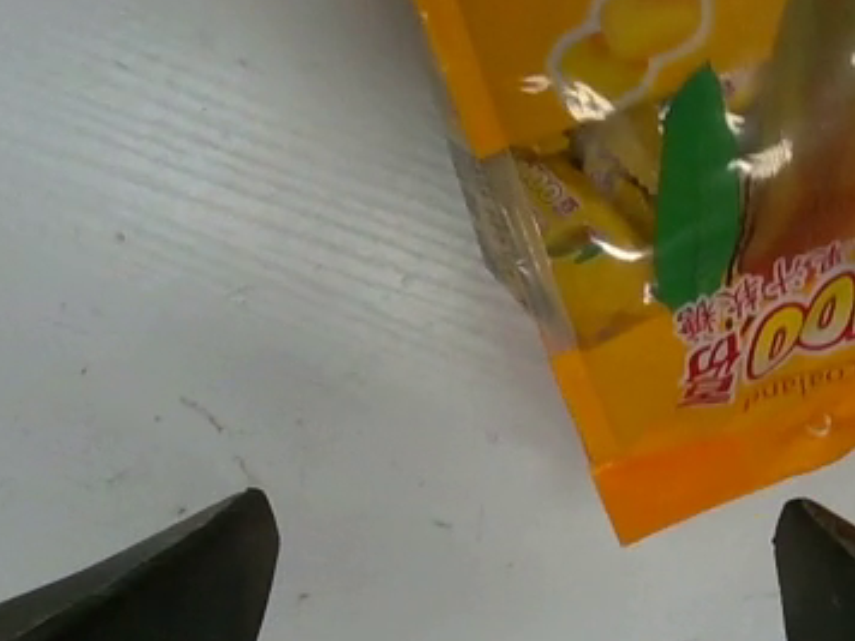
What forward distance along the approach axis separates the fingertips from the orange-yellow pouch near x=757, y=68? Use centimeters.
9.3 centimeters
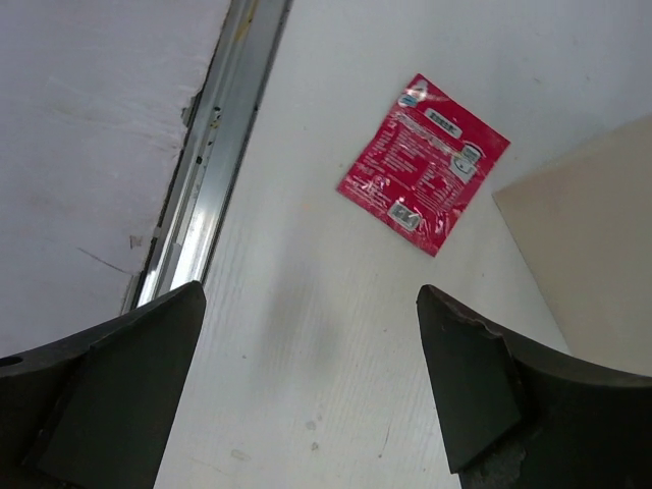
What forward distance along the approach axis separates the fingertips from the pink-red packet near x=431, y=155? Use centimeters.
16.3 centimeters
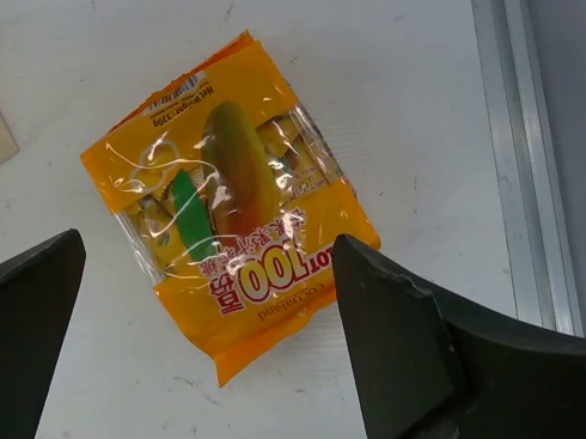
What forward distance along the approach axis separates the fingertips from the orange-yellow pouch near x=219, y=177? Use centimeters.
10.1 centimeters
